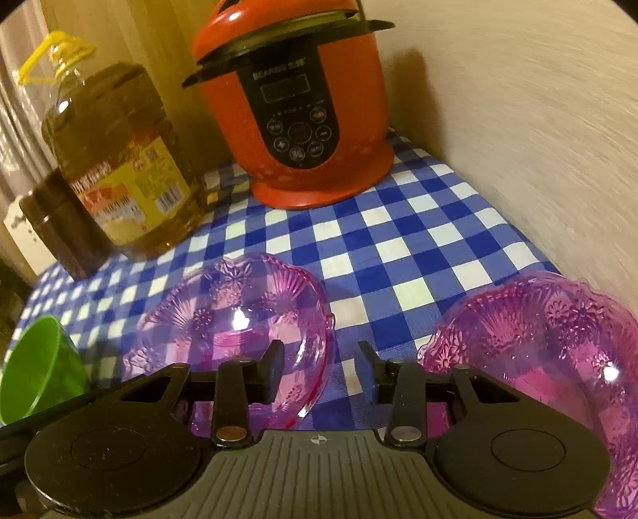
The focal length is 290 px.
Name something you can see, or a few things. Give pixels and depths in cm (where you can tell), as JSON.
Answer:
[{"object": "clear purple plate", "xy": [235, 319]}, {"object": "red pressure cooker", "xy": [298, 111], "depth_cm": 25.7}, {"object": "green bowl", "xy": [36, 367]}, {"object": "wall", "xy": [538, 140], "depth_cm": 18.3}, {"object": "big oil bottle", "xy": [115, 159], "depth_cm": 27.8}]

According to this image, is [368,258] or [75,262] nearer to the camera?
[368,258]

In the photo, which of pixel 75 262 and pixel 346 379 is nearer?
pixel 346 379

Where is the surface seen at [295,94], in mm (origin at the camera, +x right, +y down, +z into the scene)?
(-21, -170, 244)

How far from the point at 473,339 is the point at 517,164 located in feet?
0.600

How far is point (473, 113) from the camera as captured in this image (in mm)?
258

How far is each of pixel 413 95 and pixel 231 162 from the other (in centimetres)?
33.3

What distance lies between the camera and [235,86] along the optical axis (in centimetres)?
24.3

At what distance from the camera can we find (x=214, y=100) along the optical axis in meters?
0.279

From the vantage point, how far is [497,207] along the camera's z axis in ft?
0.934

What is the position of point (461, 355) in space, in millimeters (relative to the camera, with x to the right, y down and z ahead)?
(90, 49, 166)

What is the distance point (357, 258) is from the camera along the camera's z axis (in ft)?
0.934

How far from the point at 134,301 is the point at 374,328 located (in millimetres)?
301

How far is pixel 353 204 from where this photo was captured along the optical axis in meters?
0.342

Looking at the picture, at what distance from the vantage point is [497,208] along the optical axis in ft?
0.940

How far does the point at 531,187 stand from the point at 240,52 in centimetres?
30.1

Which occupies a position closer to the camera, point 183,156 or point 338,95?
point 338,95

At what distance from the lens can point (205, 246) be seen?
0.370m
